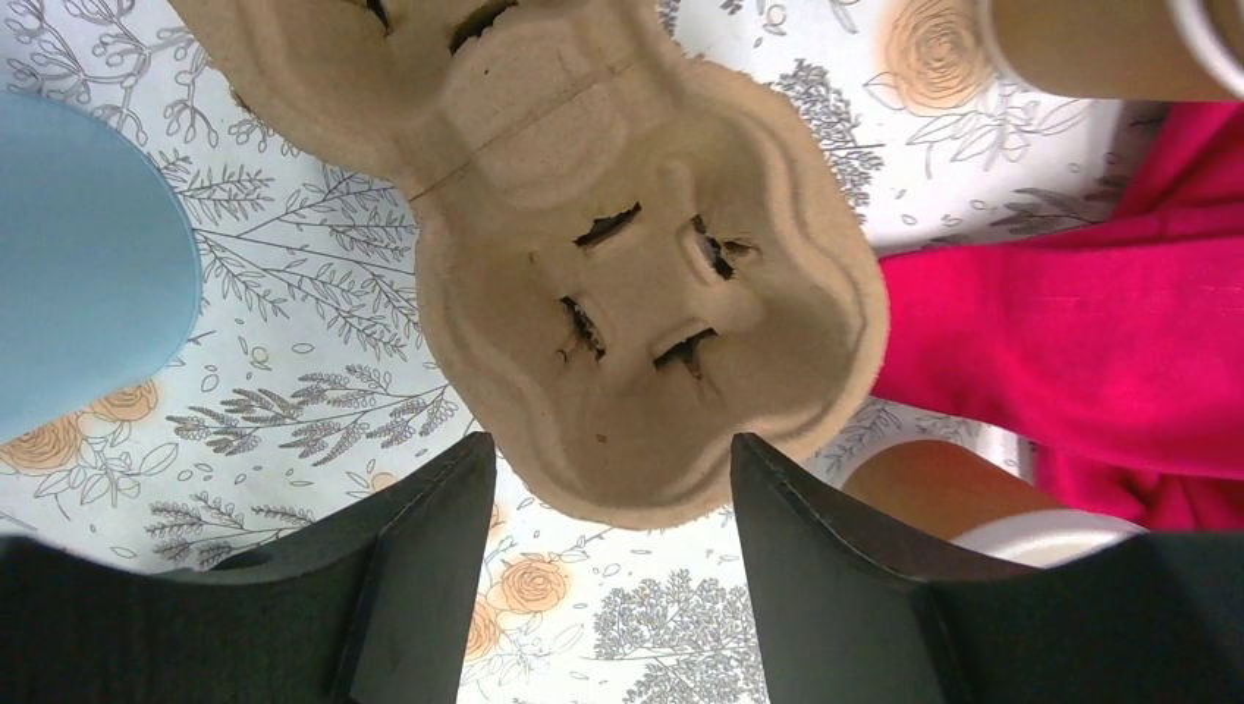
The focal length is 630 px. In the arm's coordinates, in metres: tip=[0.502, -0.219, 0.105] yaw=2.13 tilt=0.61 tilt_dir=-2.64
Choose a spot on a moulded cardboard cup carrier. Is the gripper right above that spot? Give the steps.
Moulded cardboard cup carrier: pixel (631, 280)
Where the gripper would land: (611, 374)
Error right in the picture ~ 0.006 m
Error up in the picture ~ 0.029 m
Picture right, in the arm's axes = (cos(yaw), sin(yaw)) = (cos(2.13), sin(2.13)) = (-0.531, 0.848)
Picture up, in the arm's axes = (-sin(yaw), cos(yaw)) = (-0.848, -0.531)
Move = error right * picture right + error up * picture up = 0.006 * (-0.531, 0.848) + 0.029 * (-0.848, -0.531) = (-0.028, -0.010) m
Goal = tip + move = (0.502, -0.219) + (-0.028, -0.010) = (0.474, -0.229) m
Distance to move = sqrt((-0.028)**2 + (-0.010)**2) = 0.030 m
Lined up (within 0.02 m)? 0.030 >= 0.02, so no
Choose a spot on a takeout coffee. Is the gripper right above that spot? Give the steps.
Takeout coffee: pixel (939, 486)
Where the gripper would land: (611, 374)
Error right in the picture ~ 0.104 m
Error up in the picture ~ -0.035 m
Picture right, in the arm's axes = (cos(yaw), sin(yaw)) = (cos(2.13), sin(2.13)) = (-0.531, 0.848)
Picture up, in the arm's axes = (-sin(yaw), cos(yaw)) = (-0.848, -0.531)
Move = error right * picture right + error up * picture up = 0.104 * (-0.531, 0.848) + (-0.035) * (-0.848, -0.531) = (-0.026, 0.107) m
Goal = tip + move = (0.502, -0.219) + (-0.026, 0.107) = (0.476, -0.112) m
Distance to move = sqrt((-0.026)**2 + 0.107**2) = 0.110 m
Lined up (within 0.02 m)? 0.110 >= 0.02, so no
